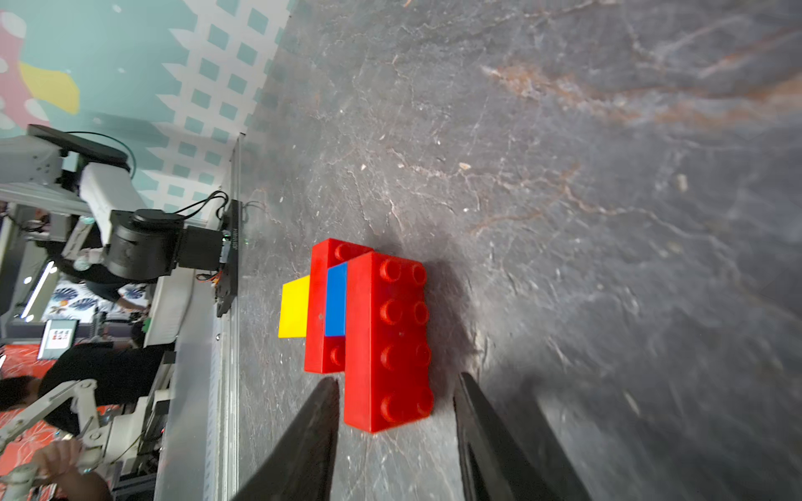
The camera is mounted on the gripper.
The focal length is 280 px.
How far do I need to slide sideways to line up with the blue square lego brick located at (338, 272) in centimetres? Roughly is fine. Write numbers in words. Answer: Left three centimetres
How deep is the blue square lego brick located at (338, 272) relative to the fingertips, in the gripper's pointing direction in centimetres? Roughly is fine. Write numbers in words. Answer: Five centimetres
